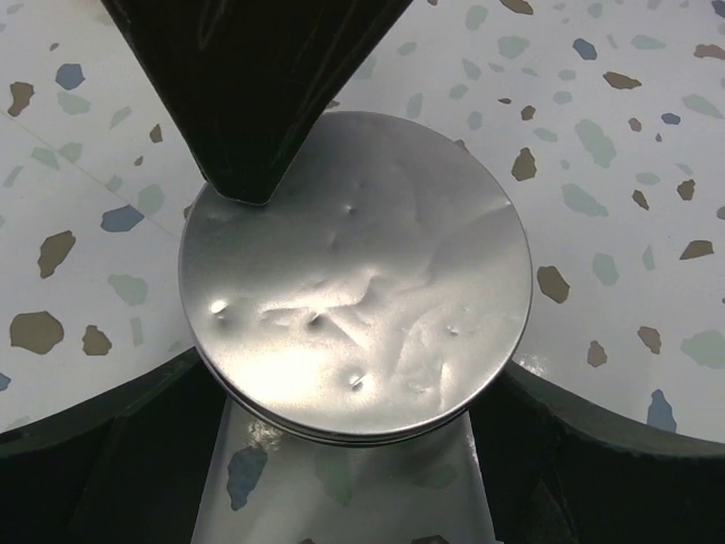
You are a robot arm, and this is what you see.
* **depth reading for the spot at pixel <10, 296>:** 0.156 metres
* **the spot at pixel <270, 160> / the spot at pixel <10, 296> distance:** 0.129 metres
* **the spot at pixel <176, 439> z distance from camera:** 0.103 metres
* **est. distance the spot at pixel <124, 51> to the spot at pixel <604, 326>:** 0.244 metres
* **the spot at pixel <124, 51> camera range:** 0.205 metres
